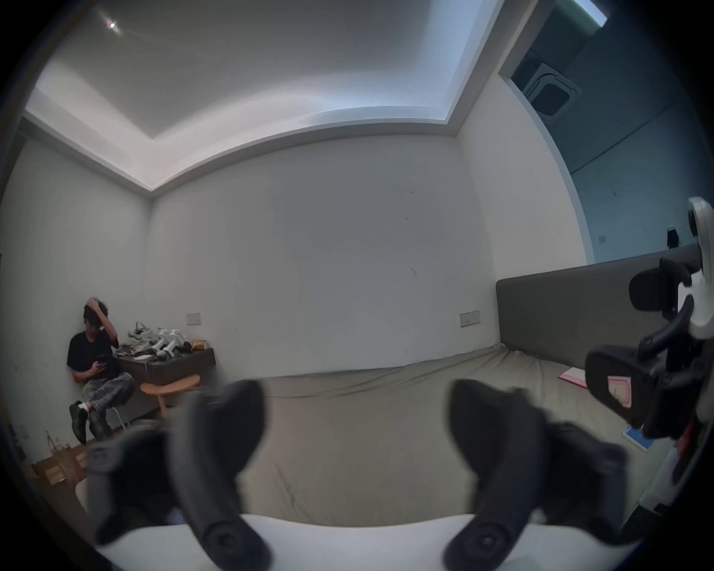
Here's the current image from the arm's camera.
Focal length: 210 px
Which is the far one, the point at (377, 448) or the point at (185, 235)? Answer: the point at (185, 235)
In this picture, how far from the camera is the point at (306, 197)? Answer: 1.49 m
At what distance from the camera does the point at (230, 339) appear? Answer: 1.42 m
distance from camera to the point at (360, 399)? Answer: 0.98 m
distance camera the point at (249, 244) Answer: 1.46 m
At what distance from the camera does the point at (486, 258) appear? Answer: 1.44 m
